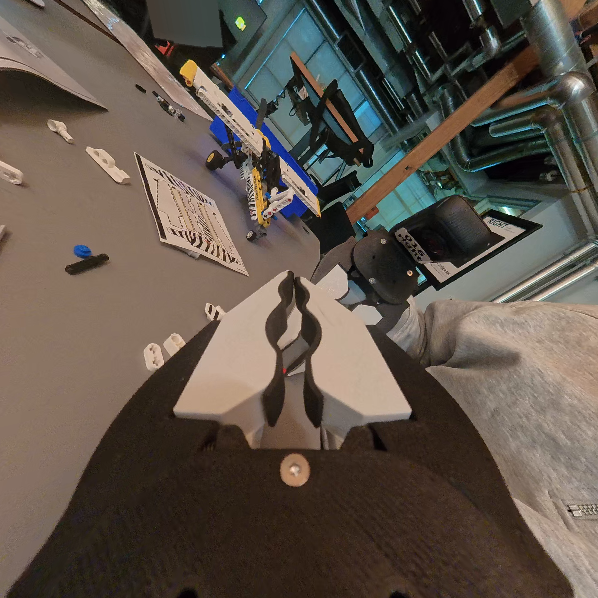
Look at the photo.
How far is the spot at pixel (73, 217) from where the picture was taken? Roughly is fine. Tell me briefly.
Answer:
Roughly 16 cm.
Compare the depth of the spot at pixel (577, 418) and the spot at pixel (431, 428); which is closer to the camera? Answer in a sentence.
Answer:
The spot at pixel (431, 428) sits closer.
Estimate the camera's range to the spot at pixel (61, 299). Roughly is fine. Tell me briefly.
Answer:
Estimated at 12 cm.
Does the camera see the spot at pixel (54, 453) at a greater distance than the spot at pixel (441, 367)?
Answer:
No
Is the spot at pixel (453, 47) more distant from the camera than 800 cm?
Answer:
No
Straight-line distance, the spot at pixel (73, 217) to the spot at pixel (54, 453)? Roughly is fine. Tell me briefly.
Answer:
Roughly 14 cm in a straight line.
